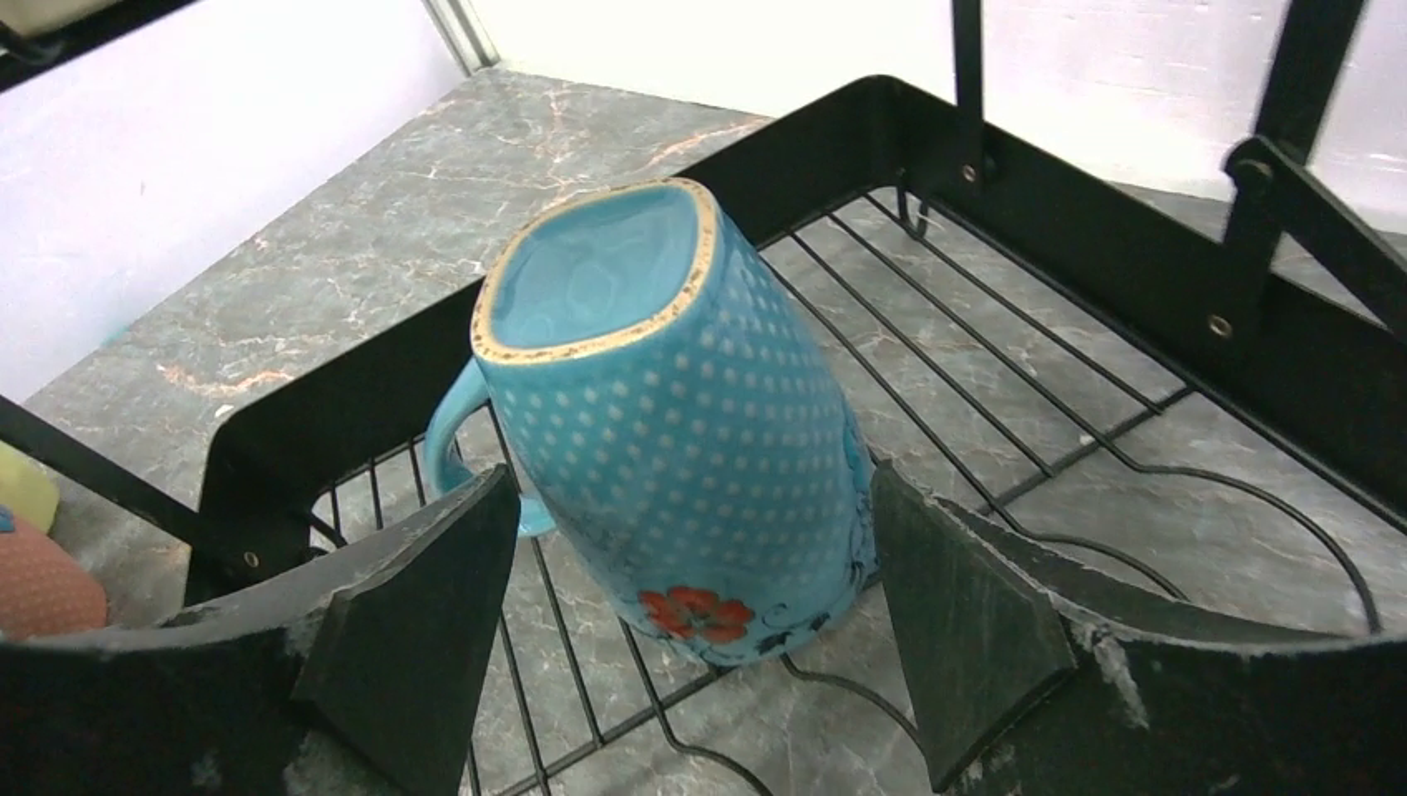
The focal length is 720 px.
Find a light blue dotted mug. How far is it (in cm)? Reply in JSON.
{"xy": [679, 398], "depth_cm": 12.8}
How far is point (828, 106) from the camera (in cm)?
27.1
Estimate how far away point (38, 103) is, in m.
0.482
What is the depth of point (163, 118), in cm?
52.7
